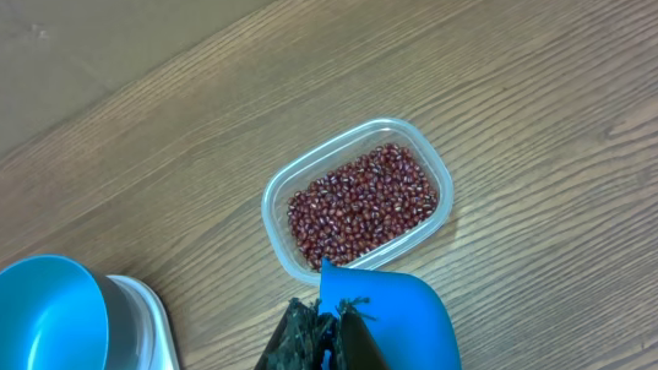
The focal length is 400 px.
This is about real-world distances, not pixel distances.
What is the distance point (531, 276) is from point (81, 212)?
0.517 m

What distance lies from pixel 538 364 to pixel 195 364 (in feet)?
1.047

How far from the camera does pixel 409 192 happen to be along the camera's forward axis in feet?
1.176

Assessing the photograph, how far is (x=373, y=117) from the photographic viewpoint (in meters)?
0.446

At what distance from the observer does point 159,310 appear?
407 millimetres

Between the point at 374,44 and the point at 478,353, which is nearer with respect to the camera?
the point at 478,353

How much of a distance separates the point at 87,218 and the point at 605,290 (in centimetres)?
56.3

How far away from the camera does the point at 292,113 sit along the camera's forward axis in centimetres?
47.5

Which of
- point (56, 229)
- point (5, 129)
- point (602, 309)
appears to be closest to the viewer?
point (602, 309)

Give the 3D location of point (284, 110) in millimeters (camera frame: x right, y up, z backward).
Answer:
(-53, 89, -478)

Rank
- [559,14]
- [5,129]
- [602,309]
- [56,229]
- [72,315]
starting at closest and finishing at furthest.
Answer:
[602,309] < [72,315] < [559,14] < [56,229] < [5,129]

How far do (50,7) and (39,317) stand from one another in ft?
1.101

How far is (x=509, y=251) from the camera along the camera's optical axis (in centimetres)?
36.5

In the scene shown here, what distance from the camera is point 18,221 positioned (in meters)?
0.521

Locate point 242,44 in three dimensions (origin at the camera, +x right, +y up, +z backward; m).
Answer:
(-0.116, 0.188, -0.531)

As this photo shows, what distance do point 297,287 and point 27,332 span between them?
273 millimetres

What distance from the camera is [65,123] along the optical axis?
22.13 inches

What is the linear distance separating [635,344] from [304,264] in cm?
28.0

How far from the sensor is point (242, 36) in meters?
0.536

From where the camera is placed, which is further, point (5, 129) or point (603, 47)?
point (5, 129)

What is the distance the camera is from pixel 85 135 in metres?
0.544

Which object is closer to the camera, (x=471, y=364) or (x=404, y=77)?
(x=471, y=364)

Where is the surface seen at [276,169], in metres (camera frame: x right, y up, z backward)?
(-0.060, 0.018, -0.454)
